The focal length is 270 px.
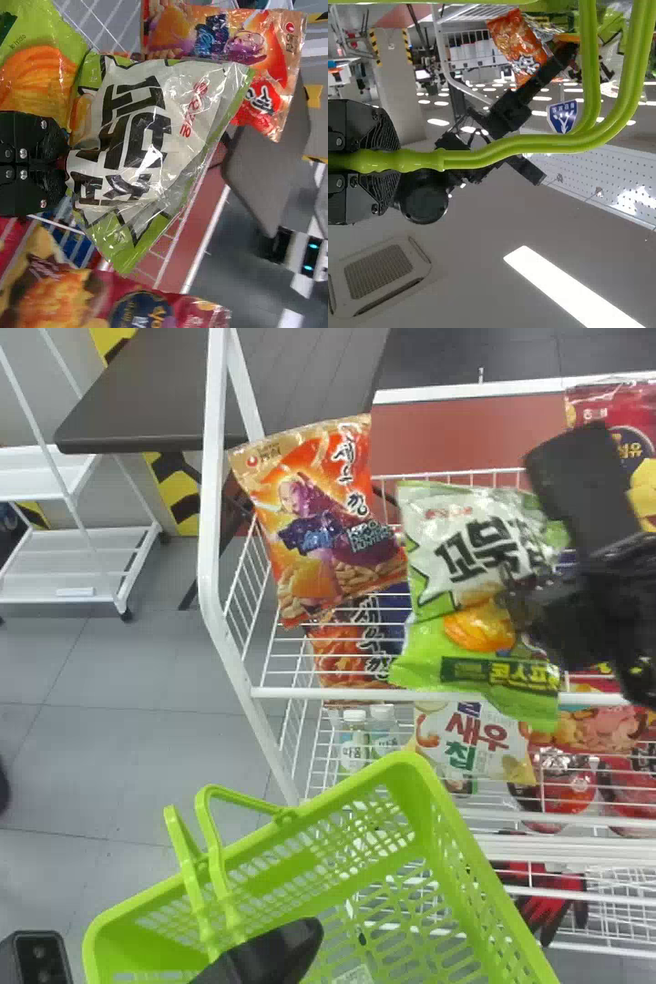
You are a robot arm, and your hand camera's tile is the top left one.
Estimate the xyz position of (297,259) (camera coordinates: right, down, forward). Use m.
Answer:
(1.600, 1.146, 3.233)

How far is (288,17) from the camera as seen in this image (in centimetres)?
32.4

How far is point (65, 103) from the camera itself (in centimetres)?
19.0

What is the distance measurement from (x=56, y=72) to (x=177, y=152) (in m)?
0.101

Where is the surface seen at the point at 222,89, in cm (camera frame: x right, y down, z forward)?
(4.0, -5.2, 18.6)

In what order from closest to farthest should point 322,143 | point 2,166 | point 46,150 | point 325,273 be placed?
point 2,166, point 46,150, point 322,143, point 325,273

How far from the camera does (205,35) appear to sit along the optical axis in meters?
0.353

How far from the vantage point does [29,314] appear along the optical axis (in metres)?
0.253

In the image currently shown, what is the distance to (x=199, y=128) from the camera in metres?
0.181

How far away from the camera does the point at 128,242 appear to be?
171 millimetres

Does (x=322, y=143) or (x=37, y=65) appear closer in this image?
(x=37, y=65)

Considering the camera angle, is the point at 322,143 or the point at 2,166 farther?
the point at 322,143

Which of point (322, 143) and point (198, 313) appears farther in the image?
point (322, 143)

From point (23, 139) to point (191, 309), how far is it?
240 millimetres

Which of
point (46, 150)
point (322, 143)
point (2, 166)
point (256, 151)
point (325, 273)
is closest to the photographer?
point (2, 166)

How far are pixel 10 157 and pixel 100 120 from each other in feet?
0.224

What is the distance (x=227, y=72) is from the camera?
0.188 meters

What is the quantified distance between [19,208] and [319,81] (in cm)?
176.9

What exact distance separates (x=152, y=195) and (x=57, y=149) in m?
0.064

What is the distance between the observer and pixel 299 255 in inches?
126.86

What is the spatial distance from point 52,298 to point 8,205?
0.583 ft

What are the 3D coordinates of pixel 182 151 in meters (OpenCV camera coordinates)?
(0.012, -0.008, 0.175)

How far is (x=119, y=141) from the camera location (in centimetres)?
16.0
